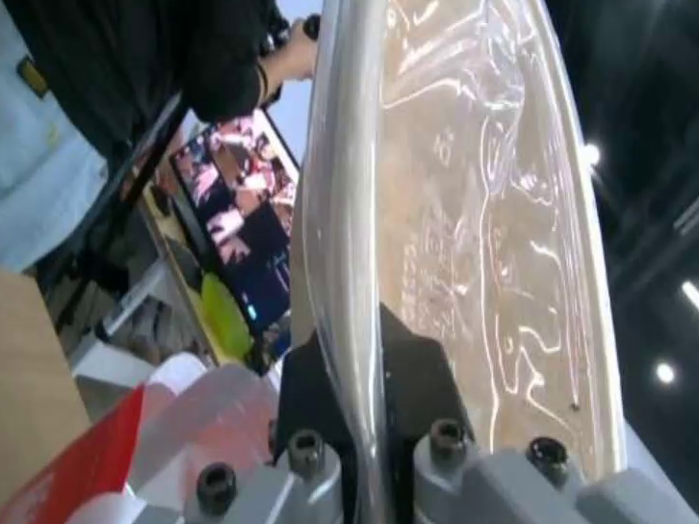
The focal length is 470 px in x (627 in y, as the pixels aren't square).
> What's the camera's distance to the point at [219, 24]?
Roughly 0.84 m.
> how much behind the point at [154, 67] is the point at [194, 181]
Roughly 0.78 m.
> I'd like to know the distance between the point at [68, 44] and the point at [268, 324].
Roughly 0.86 m.
> Tell me the distance from the camera to the point at [264, 290].
Roughly 1.53 m.
